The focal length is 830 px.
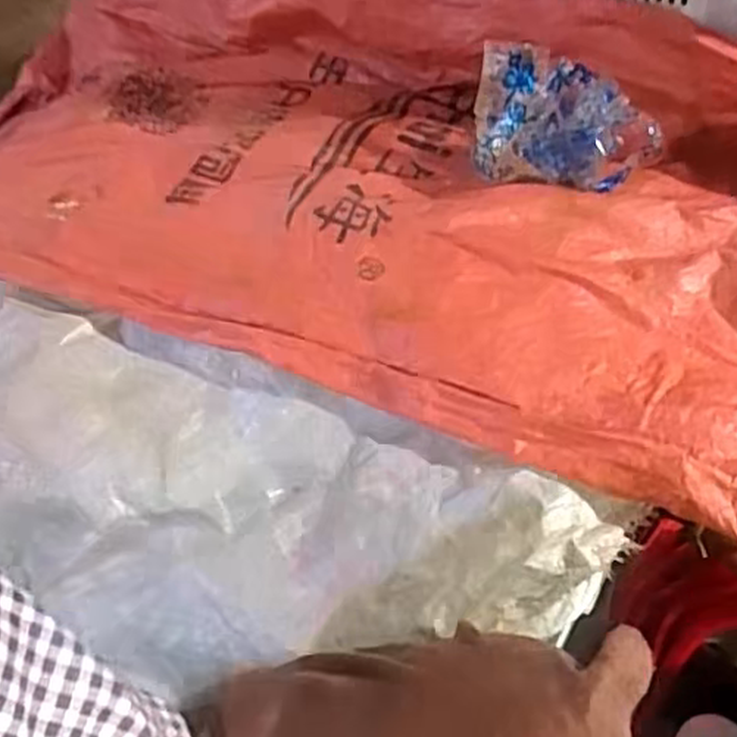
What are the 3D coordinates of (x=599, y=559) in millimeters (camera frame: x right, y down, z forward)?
(152, 125, 538)

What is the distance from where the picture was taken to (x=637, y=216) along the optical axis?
26.98 inches

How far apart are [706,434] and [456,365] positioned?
183mm

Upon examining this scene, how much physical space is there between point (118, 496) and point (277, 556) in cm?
12.0

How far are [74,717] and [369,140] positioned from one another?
1.845ft

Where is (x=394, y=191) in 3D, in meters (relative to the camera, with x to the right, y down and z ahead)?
(0.024, -0.151, 0.705)

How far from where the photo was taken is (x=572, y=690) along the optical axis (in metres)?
0.42

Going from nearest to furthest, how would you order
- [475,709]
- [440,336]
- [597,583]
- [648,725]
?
[475,709] < [597,583] < [440,336] < [648,725]

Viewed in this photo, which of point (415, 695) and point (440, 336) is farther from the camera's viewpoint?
point (440, 336)

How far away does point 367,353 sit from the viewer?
0.63m

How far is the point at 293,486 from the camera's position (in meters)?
0.63

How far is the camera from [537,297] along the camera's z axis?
2.090 feet

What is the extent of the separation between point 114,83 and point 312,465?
491 millimetres

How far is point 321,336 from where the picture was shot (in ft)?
2.10

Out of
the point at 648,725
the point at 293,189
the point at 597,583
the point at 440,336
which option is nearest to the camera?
the point at 597,583

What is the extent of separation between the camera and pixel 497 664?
0.42 meters

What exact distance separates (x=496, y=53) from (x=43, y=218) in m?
0.41

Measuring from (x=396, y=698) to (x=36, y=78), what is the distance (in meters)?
0.83

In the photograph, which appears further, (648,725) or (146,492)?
(648,725)

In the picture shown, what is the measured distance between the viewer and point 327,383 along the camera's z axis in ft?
2.08

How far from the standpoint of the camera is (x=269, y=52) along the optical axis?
84.1cm

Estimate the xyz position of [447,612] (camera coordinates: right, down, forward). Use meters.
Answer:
(0.053, 0.156, 0.543)

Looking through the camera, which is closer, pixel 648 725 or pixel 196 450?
pixel 196 450
